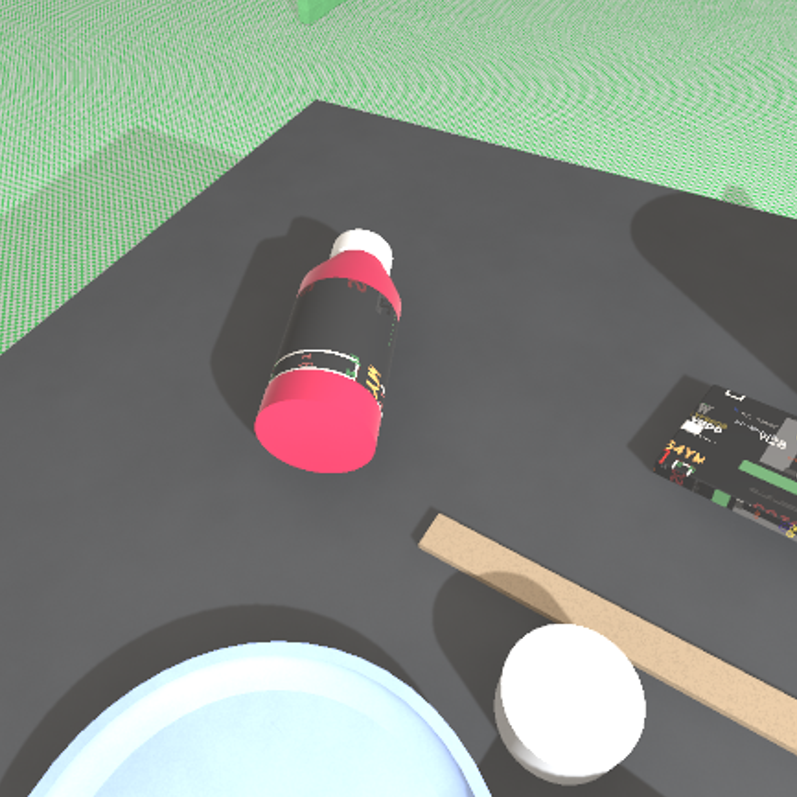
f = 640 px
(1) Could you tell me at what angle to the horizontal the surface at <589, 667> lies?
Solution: ~0°
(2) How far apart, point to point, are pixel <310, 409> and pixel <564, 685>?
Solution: ~125 mm
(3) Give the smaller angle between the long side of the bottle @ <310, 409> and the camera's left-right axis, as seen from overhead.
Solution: ~83°
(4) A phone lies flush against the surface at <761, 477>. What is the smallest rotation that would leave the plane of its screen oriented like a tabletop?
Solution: ~9°
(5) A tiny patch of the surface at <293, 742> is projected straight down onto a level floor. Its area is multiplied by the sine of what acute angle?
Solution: ~90°
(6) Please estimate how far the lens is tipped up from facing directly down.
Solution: ~40°
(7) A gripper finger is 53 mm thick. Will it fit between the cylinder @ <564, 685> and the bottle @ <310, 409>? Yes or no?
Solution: yes
